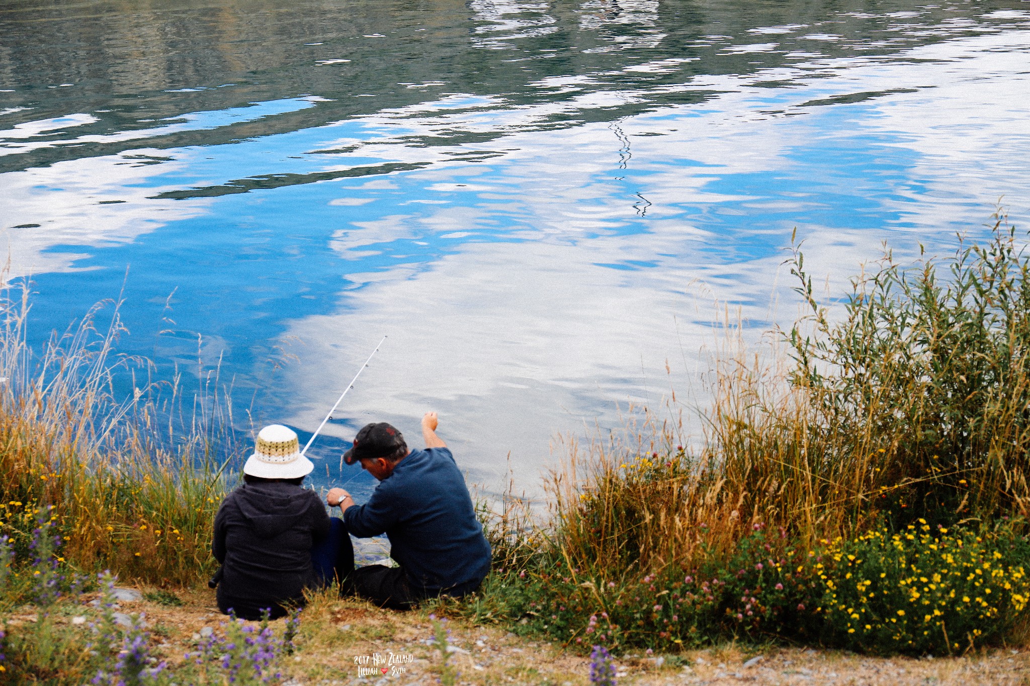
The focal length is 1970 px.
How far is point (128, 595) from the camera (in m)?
10.45
